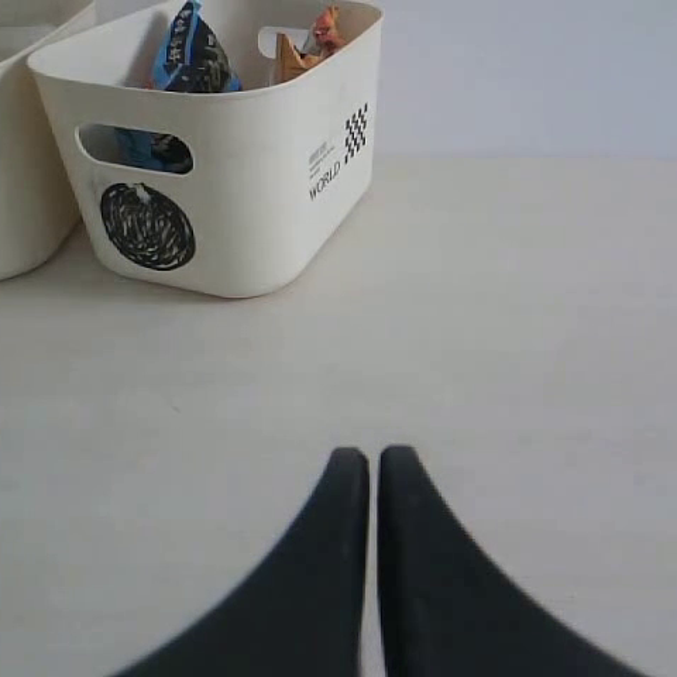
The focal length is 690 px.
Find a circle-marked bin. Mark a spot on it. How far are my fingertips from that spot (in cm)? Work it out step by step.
Where the fingertips would meet: at (379, 493), depth: about 12.0 cm
Circle-marked bin: at (233, 229), depth: about 42.9 cm
Forward = object depth - fingertip depth = 42.9 - 12.0 = 30.9 cm
Right of the fingertips: about -9.2 cm
Down from the fingertips: about -8.1 cm
Distance = sqrt(forward^2 + right^2 + down^2) = sqrt(30.9^2 + (-9.2)^2 + (-8.1)^2) = 33.2 cm
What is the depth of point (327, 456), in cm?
35.5
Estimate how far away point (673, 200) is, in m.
0.59
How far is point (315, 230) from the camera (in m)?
0.49
